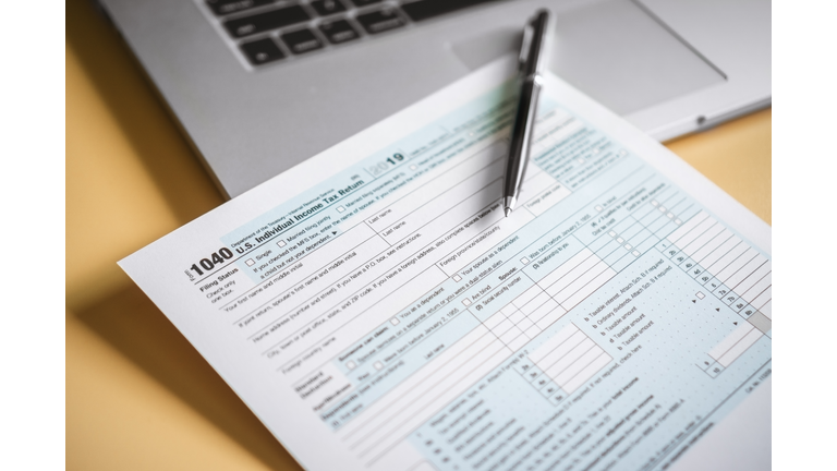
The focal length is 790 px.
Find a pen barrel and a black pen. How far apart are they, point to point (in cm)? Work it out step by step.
Pen barrel: pixel (521, 136), depth: about 36.9 cm
Black pen: pixel (526, 104), depth: about 38.2 cm
Gap across the image: about 1.8 cm
Depth gap = 38.2 - 36.9 = 1.3 cm
Distance = sqrt(gap across the image^2 + depth gap^2) = sqrt(1.8^2 + 1.3^2) = 2.2 cm
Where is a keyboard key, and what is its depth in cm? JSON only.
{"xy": [266, 21], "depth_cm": 41.2}
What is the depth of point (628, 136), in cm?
38.2
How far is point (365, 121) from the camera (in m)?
0.38
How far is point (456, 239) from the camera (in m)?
0.34
